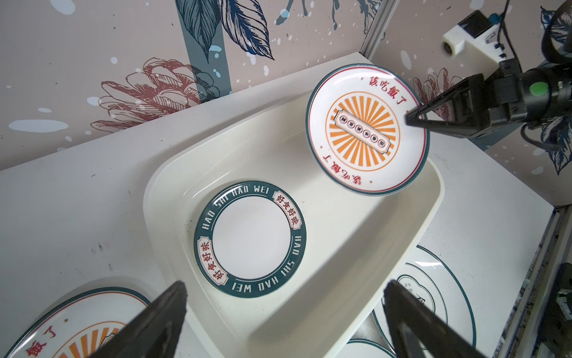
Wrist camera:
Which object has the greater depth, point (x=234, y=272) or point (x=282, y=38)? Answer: point (x=282, y=38)
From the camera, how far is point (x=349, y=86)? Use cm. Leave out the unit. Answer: 30.0
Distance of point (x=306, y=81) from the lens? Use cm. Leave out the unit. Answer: 61.1
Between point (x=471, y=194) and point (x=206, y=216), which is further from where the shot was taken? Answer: point (x=471, y=194)
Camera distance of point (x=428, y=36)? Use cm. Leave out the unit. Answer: 61.6
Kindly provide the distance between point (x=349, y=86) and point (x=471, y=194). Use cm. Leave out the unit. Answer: 43.8
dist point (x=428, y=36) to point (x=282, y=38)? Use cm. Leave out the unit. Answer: 45.8
